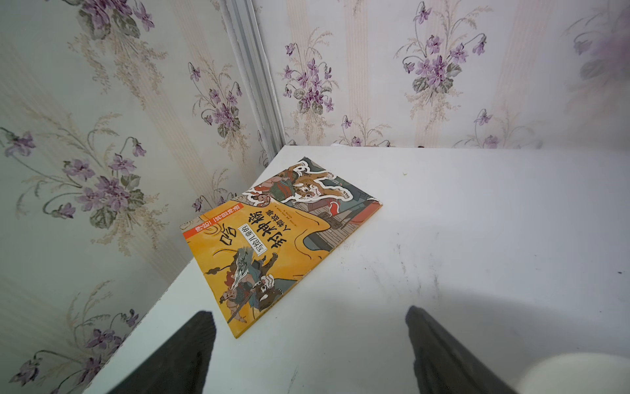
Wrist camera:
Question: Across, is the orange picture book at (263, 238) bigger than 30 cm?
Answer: No

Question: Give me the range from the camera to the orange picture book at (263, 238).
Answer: Approximately 11.3 in.

